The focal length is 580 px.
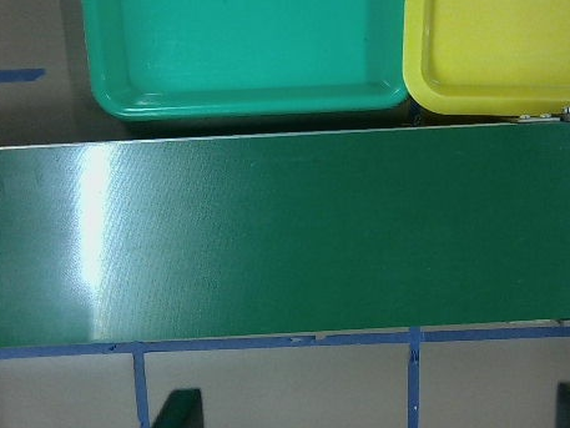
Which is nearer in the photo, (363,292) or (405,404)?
(363,292)

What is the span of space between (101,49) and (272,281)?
8.68 inches

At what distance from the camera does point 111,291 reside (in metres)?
0.442

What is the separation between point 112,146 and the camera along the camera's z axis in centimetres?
42.0

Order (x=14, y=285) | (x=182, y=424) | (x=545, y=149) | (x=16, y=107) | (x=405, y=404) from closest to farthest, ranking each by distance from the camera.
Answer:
(x=182, y=424) → (x=545, y=149) → (x=14, y=285) → (x=16, y=107) → (x=405, y=404)

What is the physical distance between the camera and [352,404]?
1.731 ft

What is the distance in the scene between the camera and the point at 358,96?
0.449 meters

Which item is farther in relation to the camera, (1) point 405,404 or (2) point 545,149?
(1) point 405,404

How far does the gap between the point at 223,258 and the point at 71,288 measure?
0.376ft

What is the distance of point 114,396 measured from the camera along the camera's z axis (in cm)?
53.9

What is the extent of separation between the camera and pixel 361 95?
0.450 metres

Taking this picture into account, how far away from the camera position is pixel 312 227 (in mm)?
423

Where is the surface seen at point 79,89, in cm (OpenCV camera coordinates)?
(-16.7, -10.2, 48.3)

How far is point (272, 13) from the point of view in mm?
459

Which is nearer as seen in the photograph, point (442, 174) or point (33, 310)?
point (442, 174)

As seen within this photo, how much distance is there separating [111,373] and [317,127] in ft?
0.930

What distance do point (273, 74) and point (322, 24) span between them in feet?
0.183

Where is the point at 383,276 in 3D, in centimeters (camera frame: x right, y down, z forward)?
(7.3, 4.6, 42.7)

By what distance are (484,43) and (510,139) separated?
0.331 feet

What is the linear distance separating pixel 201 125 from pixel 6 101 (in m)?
0.159

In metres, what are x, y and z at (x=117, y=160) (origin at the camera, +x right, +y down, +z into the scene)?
(-0.118, -0.038, 0.422)

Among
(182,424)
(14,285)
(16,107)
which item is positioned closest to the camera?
(182,424)

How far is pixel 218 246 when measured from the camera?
430 mm
